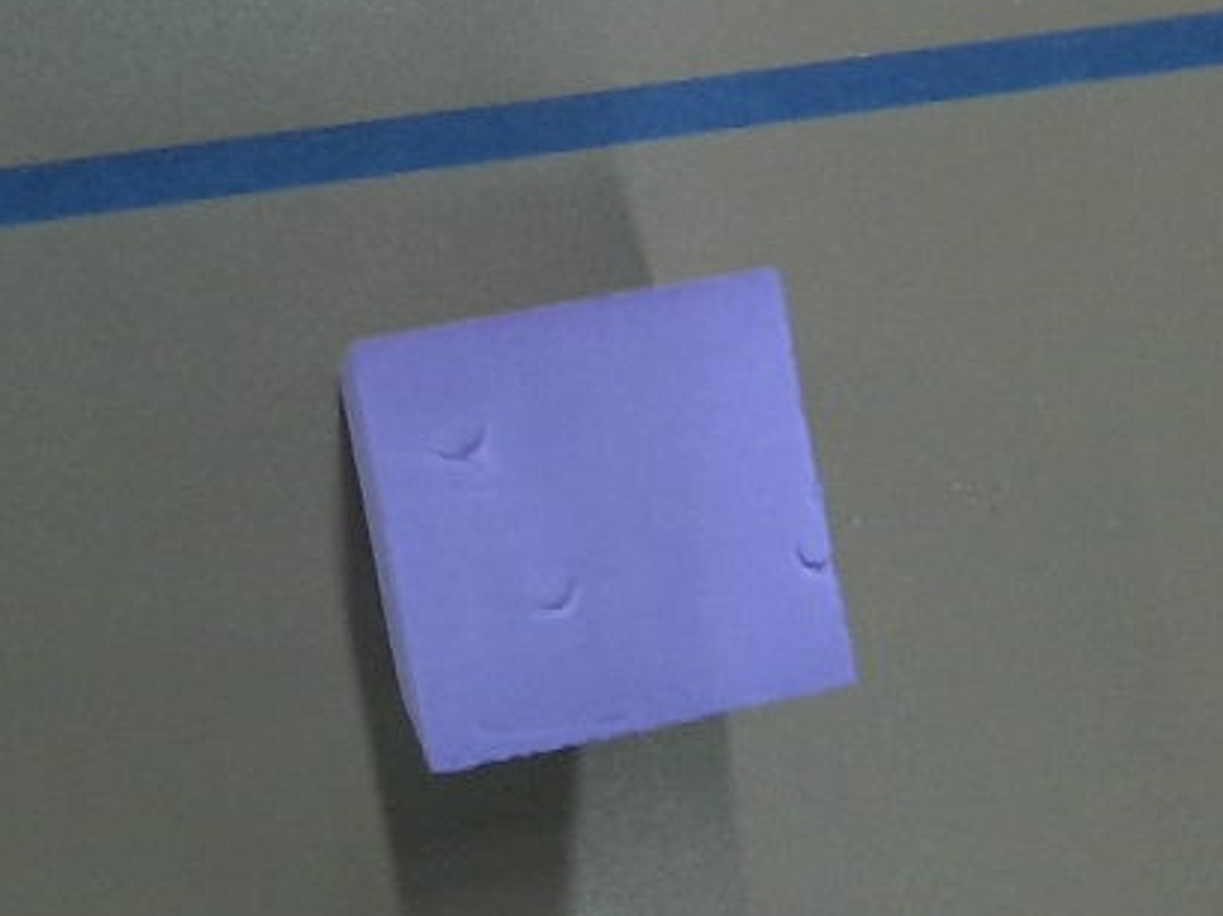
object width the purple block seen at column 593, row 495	6.3 centimetres
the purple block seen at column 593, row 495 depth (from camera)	18.9 centimetres
